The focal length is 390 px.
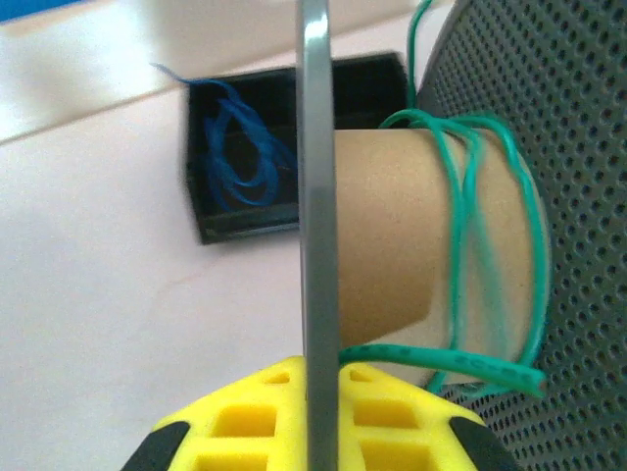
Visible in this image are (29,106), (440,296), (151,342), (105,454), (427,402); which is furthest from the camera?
(29,106)

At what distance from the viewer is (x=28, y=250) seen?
0.407 meters

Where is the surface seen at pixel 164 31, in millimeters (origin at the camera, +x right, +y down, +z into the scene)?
(-188, -255, 480)

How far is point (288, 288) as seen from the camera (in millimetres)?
372

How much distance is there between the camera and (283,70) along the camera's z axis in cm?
41.9

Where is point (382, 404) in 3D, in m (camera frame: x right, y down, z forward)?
(0.013, 0.032, 0.072)

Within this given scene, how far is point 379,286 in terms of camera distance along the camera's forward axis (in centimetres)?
9.4

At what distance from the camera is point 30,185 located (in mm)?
454

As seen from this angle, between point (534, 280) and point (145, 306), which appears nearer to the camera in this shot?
point (534, 280)

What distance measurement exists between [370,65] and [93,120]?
36.8cm

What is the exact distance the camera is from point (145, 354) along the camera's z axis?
34.6cm

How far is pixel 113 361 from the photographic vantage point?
34.4cm

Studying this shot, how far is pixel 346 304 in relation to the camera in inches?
3.67

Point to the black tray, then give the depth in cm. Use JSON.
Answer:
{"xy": [353, 82], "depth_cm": 44.7}

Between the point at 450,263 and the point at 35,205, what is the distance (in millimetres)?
495

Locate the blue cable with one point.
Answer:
(240,147)

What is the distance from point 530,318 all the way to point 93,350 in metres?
0.369

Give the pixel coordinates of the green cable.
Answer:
[458, 197]

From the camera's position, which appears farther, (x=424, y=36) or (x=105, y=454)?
(x=424, y=36)

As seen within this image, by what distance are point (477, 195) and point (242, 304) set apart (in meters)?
0.299
